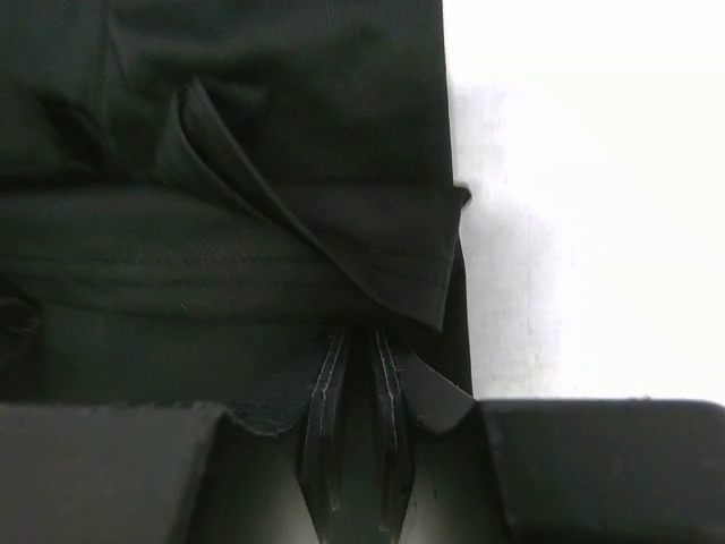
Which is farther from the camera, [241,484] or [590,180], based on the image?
[590,180]

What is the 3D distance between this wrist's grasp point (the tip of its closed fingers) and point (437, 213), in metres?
0.05

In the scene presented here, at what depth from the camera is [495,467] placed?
0.03 m

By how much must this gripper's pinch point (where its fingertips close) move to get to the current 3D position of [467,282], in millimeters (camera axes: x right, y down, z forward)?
(40, -14, 5)

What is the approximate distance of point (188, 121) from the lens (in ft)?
0.38

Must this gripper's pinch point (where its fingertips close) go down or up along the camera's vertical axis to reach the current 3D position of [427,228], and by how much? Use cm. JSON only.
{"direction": "up", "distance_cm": 3.0}

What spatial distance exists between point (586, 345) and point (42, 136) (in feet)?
0.61

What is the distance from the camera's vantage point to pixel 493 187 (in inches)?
5.75

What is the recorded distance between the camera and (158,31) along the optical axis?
0.401 ft

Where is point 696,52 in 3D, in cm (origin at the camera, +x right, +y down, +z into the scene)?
(10.4, -6.7, 13.6)

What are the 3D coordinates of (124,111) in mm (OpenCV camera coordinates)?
(-67, -45, 126)

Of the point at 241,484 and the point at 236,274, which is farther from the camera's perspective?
the point at 236,274

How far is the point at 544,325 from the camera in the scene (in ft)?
0.52

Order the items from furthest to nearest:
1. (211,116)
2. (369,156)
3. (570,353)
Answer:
(570,353) > (369,156) > (211,116)

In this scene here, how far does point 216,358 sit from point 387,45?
4.24 inches

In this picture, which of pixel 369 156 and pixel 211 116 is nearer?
pixel 211 116

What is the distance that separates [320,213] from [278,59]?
45mm

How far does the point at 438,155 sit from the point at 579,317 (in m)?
0.08

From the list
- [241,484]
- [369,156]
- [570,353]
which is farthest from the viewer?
[570,353]

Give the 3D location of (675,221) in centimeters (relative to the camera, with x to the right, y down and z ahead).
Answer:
(10.7, -1.7, 14.9)

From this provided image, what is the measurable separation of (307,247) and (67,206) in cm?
7.0

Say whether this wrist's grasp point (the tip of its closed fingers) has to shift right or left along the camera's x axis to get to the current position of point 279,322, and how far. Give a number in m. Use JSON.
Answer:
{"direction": "left", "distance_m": 0.022}

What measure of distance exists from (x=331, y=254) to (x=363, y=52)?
0.194 feet

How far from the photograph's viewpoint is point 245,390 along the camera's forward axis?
0.478 ft

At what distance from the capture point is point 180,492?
2.9cm

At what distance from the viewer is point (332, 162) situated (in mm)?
134

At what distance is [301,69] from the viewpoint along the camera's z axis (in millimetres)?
126
